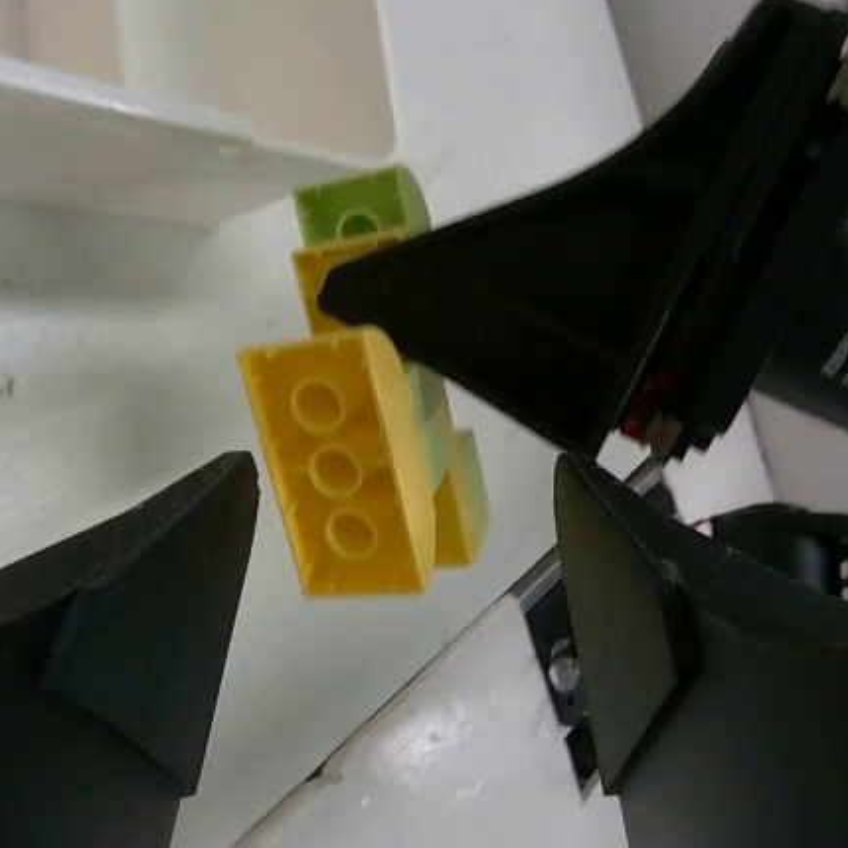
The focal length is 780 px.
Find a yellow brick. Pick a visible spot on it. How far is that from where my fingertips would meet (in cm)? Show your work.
Where the fingertips would meet: pixel (415, 469), depth ≈ 14.9 cm
Yellow brick: pixel (333, 404), depth ≈ 16.7 cm
Ahead = object depth − fingertip depth = 16.7 − 14.9 = 1.8 cm
Right of the fingertips ≈ -1.8 cm
Down from the fingertips ≈ -1.2 cm
Straight-line distance = √(ahead² + right² + down²) = √(1.8² + (-1.8)² + (-1.2)²) = 2.8 cm
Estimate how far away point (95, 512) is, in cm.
26.1
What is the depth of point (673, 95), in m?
0.668
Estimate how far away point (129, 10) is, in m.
0.297
